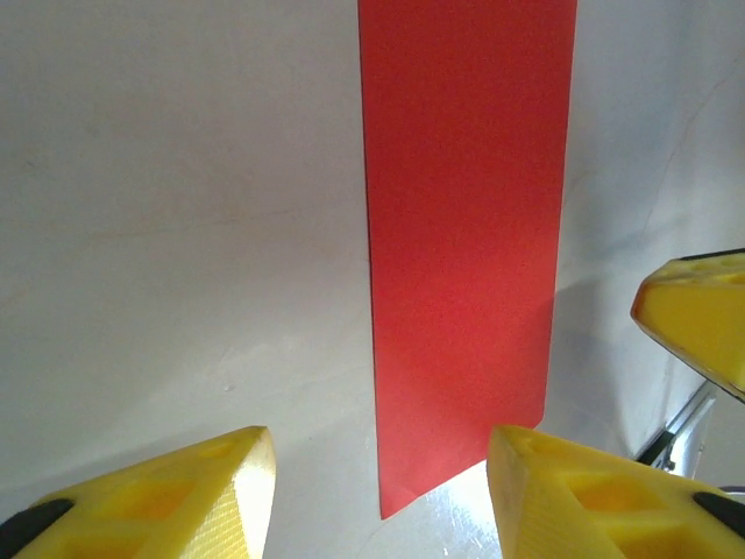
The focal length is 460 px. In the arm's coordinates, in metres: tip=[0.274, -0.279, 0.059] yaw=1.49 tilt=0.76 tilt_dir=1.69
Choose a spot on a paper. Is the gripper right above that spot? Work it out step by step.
Paper: at (467, 233)
Spot straight below the gripper: (274, 375)
Offset right in the image ≈ 0.078 m
Offset up in the image ≈ 0.026 m
Image right, in the arm's axes = (cos(yaw), sin(yaw)) = (cos(1.49), sin(1.49)) = (0.081, 0.997)
Image up, in the arm's axes = (-sin(yaw), cos(yaw)) = (-0.997, 0.081)
Move = offset right × image right + offset up × image up = 0.078 × (0.081, 0.997) + 0.026 × (-0.997, 0.081) = (-0.020, 0.080) m
New position = tip + move = (0.274, -0.279) + (-0.020, 0.080) = (0.254, -0.199) m
Length of the move = √((-0.020)² + 0.080²) = 0.082 m
Lined up (within 0.02 m)? 0.082 ≥ 0.02, so no
